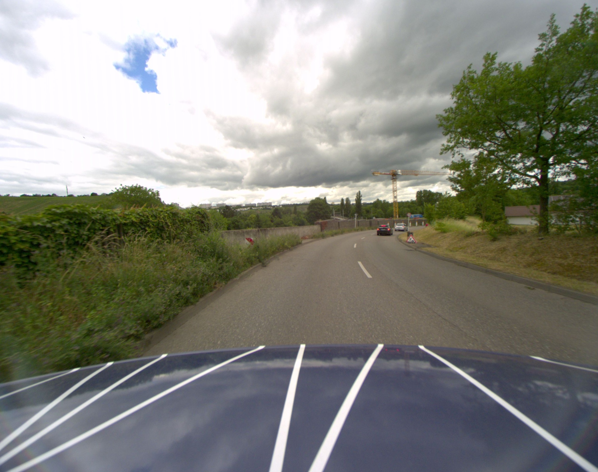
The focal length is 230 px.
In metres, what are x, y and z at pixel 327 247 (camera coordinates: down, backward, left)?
(0.84, -18.02, -2.31)

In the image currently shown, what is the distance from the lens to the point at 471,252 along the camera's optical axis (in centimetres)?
1105

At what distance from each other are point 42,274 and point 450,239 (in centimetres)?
1829

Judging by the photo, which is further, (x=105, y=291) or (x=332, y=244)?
(x=332, y=244)

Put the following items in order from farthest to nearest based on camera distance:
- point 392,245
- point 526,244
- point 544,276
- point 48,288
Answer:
point 392,245 → point 526,244 → point 544,276 → point 48,288

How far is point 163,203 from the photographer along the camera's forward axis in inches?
2422

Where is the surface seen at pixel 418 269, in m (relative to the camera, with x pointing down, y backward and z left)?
(1.30, -9.08, -4.76)

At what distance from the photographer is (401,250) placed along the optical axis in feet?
50.7

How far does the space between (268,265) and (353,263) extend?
3.98 metres

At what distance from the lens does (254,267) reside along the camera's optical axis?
8355mm

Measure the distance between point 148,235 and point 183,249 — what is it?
0.75 metres

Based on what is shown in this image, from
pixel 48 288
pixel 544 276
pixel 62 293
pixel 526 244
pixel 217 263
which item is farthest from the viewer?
pixel 526 244

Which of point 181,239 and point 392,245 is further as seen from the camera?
point 392,245

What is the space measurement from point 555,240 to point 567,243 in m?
0.69

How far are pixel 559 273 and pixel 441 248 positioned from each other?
773 cm

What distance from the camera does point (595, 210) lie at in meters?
6.75

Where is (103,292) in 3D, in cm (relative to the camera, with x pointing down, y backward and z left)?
(81, -339, 280)

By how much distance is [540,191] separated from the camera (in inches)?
343

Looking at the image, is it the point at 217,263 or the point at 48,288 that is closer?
the point at 48,288

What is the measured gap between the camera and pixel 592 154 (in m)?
7.65

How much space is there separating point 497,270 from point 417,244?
11.8m

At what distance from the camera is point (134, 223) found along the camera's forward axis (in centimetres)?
468

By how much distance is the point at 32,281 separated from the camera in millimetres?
2577
